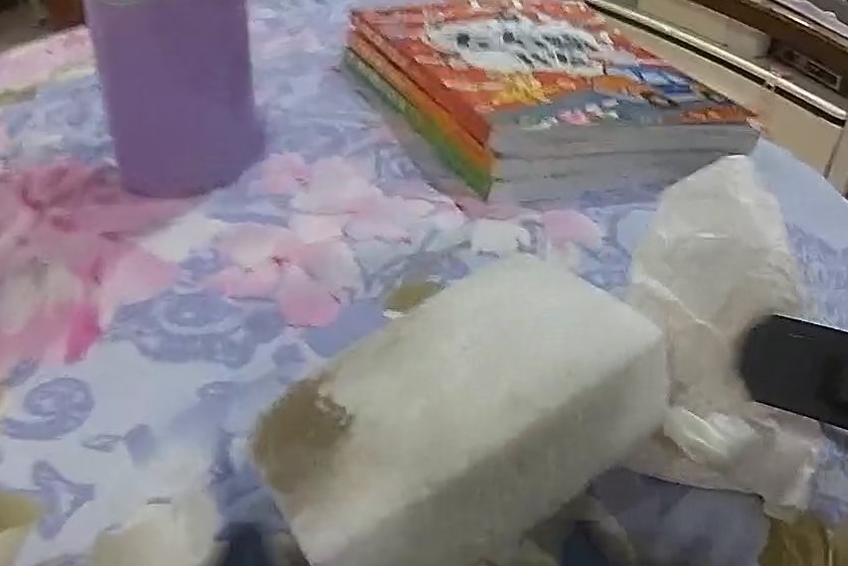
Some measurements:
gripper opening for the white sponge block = 5.0 cm
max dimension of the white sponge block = 7.6 cm
